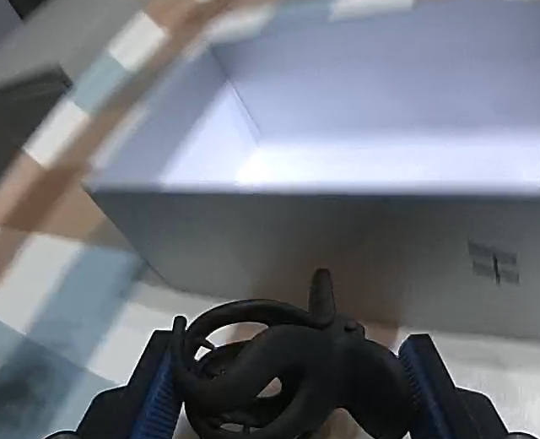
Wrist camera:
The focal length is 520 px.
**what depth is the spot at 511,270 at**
I'd say 11.3 cm.

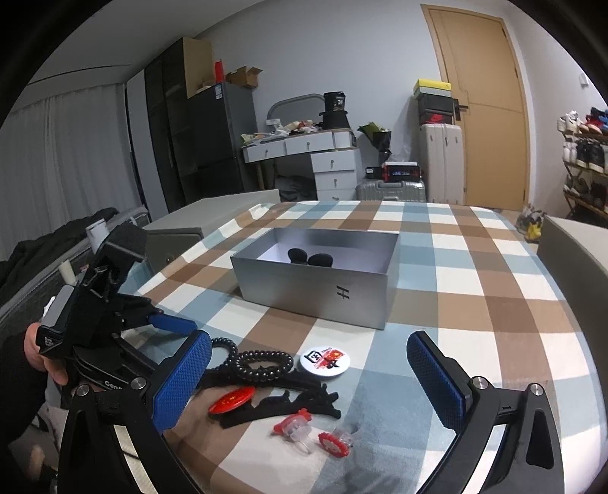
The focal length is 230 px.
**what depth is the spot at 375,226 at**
I'd say 46.3 cm.

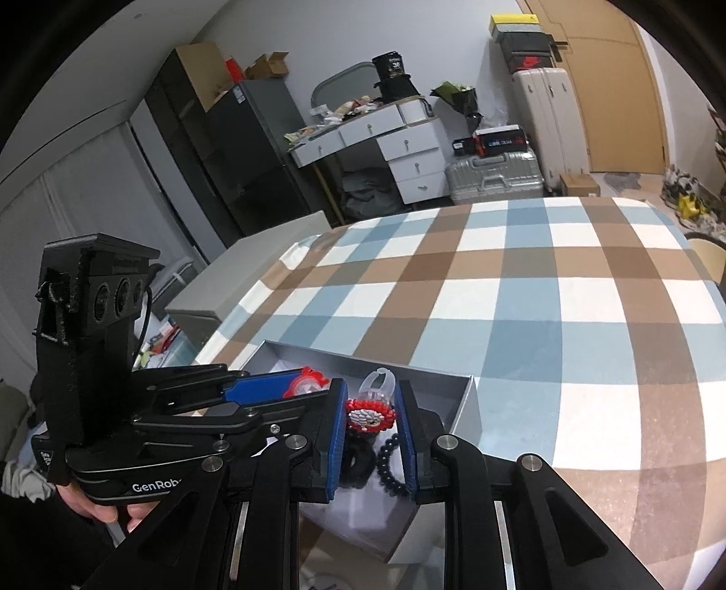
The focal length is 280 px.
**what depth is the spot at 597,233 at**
I'd say 25.3 cm.

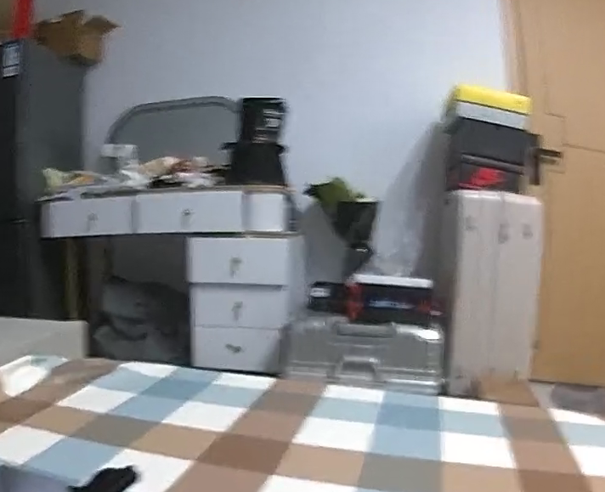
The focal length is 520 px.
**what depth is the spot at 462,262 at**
I'd say 157.8 cm.

